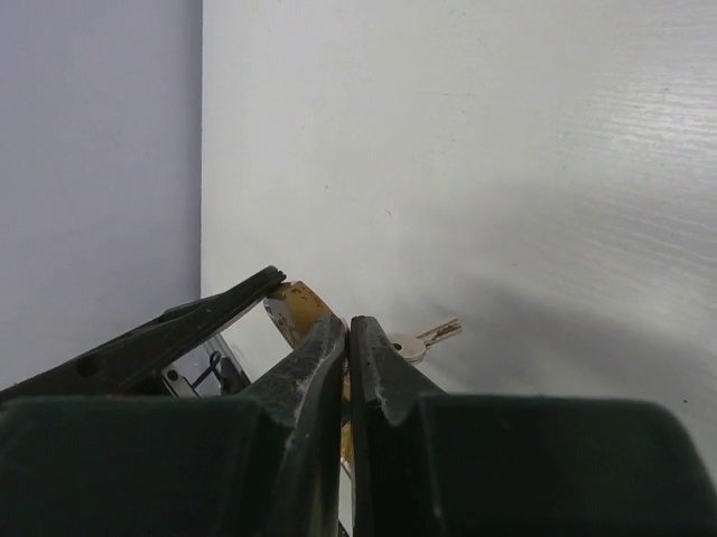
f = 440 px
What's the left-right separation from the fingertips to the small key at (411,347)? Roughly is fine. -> Right by 0.02 metres.
